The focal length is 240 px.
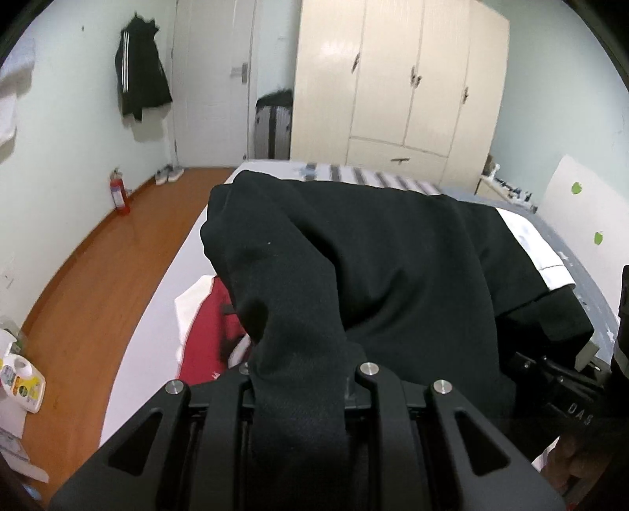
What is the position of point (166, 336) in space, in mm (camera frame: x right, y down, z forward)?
(-261, 144, 369)

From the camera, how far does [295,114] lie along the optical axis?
1.431 m

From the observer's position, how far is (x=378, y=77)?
48.63 inches

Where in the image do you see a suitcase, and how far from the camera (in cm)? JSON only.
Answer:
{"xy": [273, 122], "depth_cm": 156.9}

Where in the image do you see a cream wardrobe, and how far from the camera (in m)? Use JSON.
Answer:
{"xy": [400, 86], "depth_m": 1.258}

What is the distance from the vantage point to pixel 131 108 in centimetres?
120.1

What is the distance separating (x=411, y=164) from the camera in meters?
1.634

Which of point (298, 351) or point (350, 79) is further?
point (350, 79)

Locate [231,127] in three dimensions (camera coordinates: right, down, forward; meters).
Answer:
(-0.733, -1.229, 1.970)

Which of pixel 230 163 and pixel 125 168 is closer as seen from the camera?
pixel 125 168

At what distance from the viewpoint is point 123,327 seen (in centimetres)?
84.9

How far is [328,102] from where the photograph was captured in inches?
54.08

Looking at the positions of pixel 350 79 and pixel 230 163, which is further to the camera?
pixel 230 163

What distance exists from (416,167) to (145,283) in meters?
1.975

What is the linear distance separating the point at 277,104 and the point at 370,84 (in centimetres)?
68.4

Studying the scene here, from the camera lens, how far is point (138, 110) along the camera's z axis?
1.271 metres

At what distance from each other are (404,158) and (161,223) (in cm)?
182.5

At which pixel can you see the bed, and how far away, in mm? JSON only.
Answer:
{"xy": [157, 314], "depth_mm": 399}

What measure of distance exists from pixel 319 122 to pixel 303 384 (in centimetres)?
170.4

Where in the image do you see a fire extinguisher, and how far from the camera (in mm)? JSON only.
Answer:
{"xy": [119, 194], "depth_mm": 1377}

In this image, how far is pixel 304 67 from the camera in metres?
1.214

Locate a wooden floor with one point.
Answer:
(98,275)
